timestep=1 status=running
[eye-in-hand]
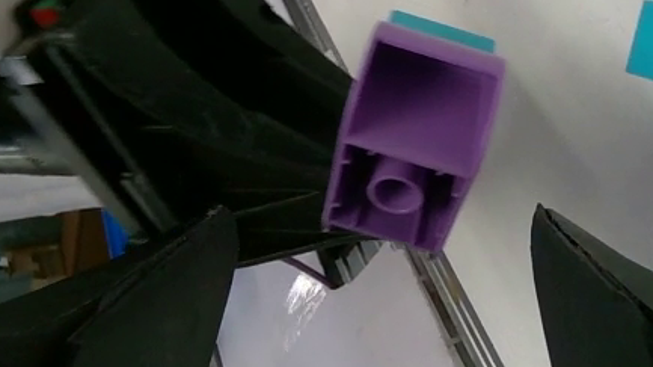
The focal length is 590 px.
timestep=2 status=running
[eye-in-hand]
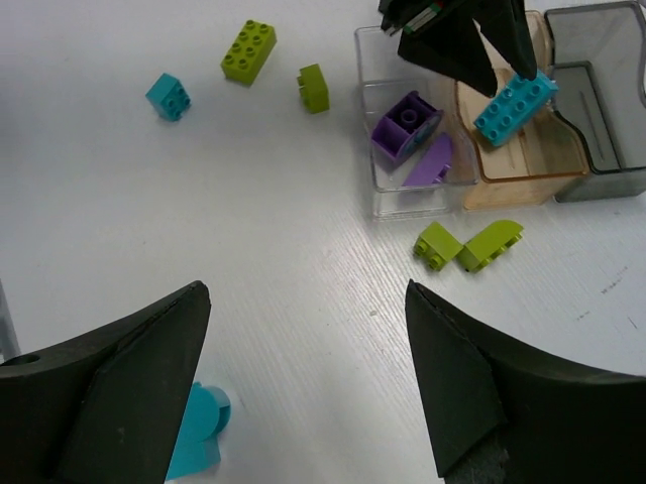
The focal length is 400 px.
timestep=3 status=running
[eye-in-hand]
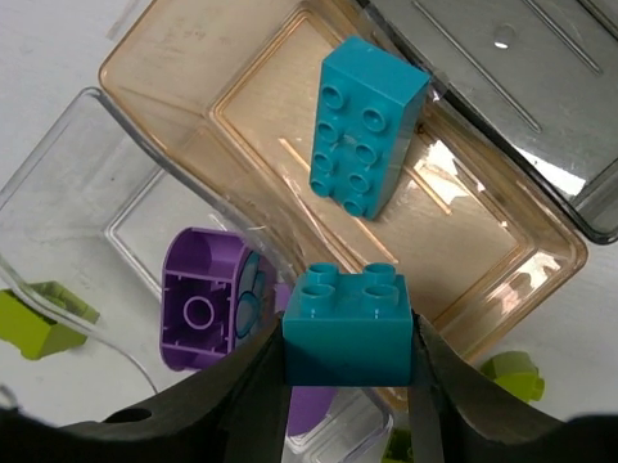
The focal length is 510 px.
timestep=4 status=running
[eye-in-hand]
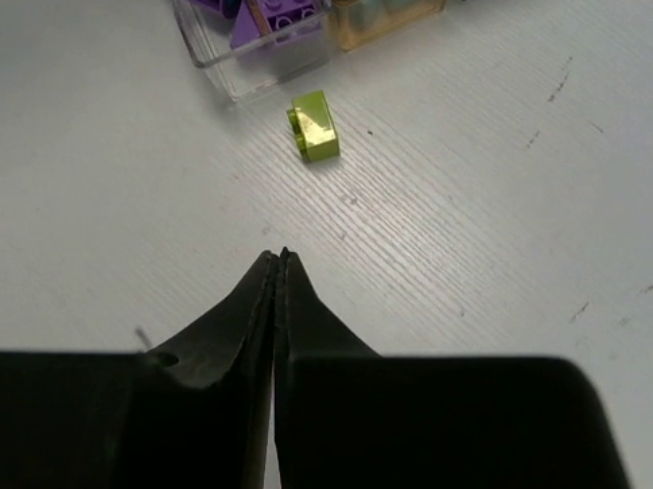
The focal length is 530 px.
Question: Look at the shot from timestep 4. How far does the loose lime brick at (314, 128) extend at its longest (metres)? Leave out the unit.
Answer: 0.042

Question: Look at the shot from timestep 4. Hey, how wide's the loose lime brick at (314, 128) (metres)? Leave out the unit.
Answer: 0.024

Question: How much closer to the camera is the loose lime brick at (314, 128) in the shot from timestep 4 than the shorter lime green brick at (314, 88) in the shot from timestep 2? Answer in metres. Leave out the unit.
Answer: 0.068

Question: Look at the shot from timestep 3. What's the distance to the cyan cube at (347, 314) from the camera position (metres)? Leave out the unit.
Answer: 0.131

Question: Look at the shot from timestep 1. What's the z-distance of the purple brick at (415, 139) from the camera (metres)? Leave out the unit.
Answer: 0.134

